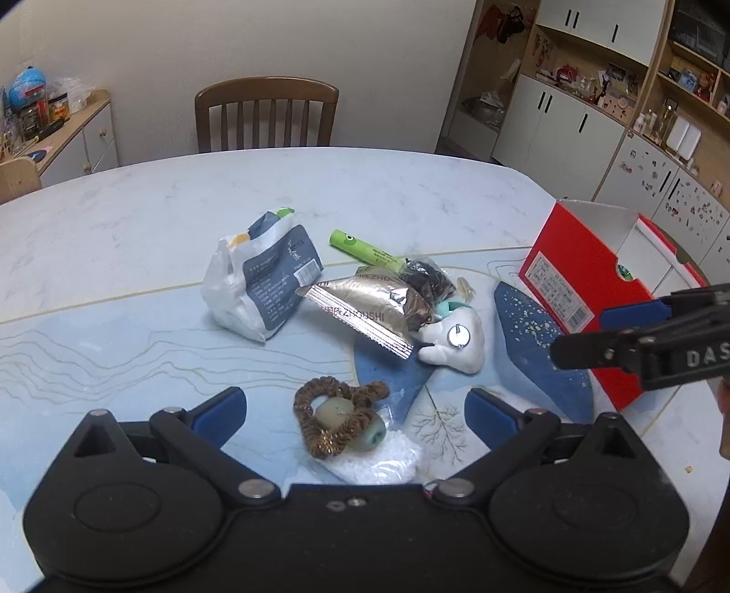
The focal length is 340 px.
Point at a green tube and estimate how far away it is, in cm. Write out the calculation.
Position in the image: (365, 249)
Opposite edges: (329, 236), (403, 268)
Size in the image = √((403 − 329)² + (268 − 236)²) = 81 px
True size ≈ 8.3 cm
Distance = focal length × true size / size in the image = 340 × 8.3 / 81 = 34.8 cm
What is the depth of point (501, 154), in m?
2.37
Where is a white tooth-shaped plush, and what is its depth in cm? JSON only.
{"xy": [454, 340], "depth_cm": 26.0}
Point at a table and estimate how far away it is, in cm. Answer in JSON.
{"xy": [137, 219], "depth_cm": 33.8}
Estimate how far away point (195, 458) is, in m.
0.07
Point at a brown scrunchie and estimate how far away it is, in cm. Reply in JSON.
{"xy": [336, 413], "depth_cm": 19.4}
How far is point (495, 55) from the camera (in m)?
2.16
